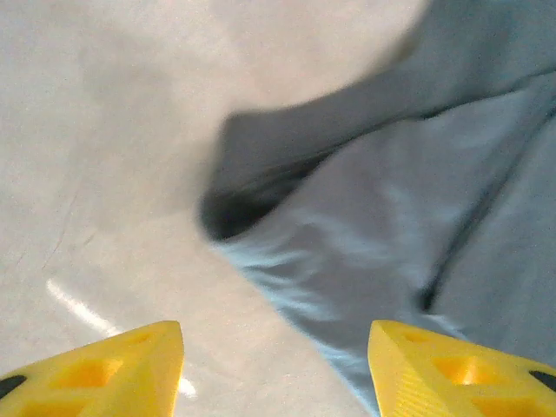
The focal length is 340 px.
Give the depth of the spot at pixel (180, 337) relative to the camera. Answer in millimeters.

91 mm.

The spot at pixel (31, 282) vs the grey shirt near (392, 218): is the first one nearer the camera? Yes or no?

Yes.

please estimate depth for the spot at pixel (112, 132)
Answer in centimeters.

Estimated at 13.5 cm.

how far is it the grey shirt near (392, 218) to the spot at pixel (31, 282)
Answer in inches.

Around 7.1 in, point to point.

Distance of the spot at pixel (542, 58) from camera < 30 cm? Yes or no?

Yes.

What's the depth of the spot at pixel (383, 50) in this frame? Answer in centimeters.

Looks like 16.6 cm.

